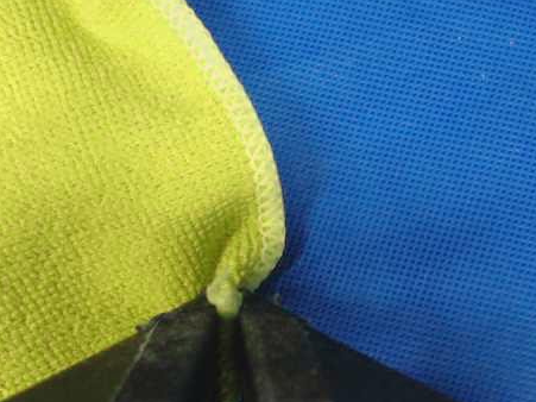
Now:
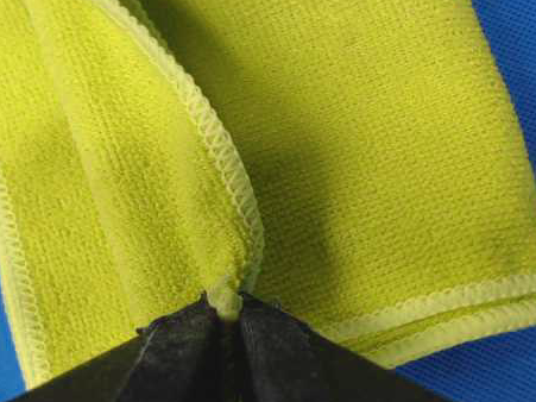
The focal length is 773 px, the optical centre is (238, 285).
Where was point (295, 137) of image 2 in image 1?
out of view
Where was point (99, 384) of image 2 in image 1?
on the gripper
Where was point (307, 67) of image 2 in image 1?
out of view
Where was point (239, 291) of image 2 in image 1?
moved
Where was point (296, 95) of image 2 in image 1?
out of view
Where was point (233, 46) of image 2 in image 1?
out of view
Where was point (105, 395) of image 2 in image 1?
on the gripper
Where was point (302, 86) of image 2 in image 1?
out of view
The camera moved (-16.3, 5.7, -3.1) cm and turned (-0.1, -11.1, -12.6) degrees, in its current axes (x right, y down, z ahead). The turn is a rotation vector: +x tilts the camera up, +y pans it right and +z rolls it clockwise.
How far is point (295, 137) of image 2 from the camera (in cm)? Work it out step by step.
In image 1: out of view, so can't triangulate
Estimated depth: about 18.4 cm
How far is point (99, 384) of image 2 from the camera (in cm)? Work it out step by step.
In image 1: it moves with the camera, so can't triangulate
Estimated depth: about 9.6 cm
